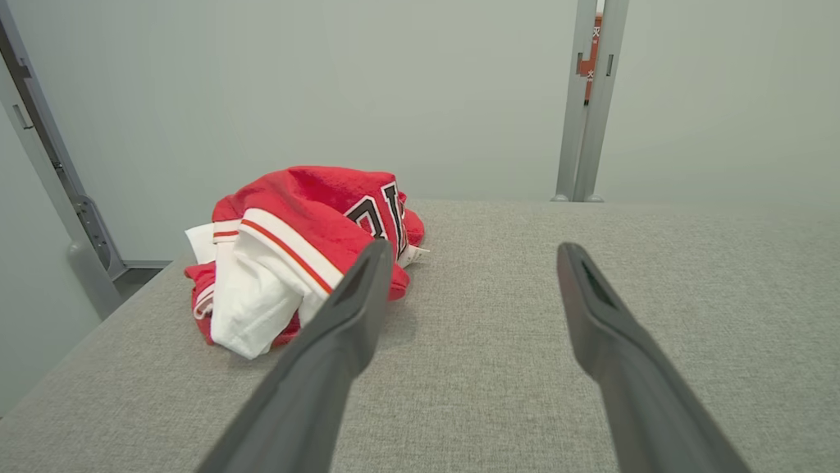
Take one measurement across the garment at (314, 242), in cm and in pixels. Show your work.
Actual size ≈ 15.9 cm
Edges: (193, 293), (404, 206)
Apparent size = sqrt((404 - 193)^2 + (293 - 206)^2) = 228 px
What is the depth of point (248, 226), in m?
0.265
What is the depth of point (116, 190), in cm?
79.6
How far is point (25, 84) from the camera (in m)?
0.686
